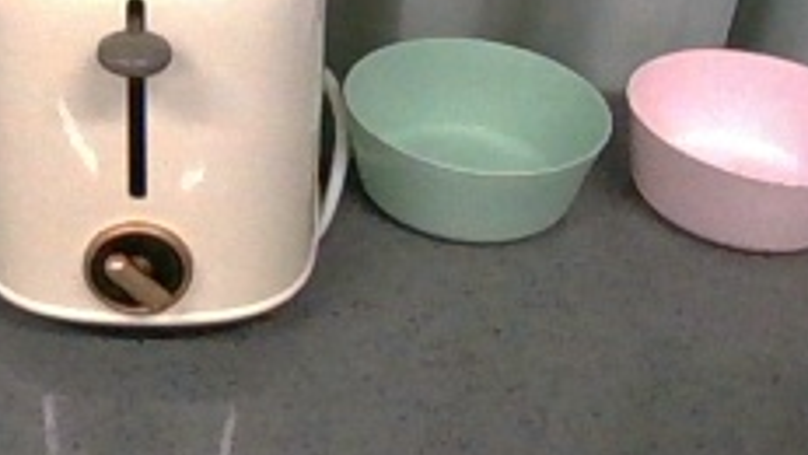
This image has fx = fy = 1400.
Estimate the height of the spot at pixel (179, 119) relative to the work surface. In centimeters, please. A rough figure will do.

11

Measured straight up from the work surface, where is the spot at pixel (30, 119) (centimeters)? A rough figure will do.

10

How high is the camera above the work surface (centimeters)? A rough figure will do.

35

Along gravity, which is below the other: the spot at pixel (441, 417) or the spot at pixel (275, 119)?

spot at pixel (441, 417)

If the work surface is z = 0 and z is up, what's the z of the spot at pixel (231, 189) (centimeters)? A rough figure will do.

8

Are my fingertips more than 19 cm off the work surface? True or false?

True

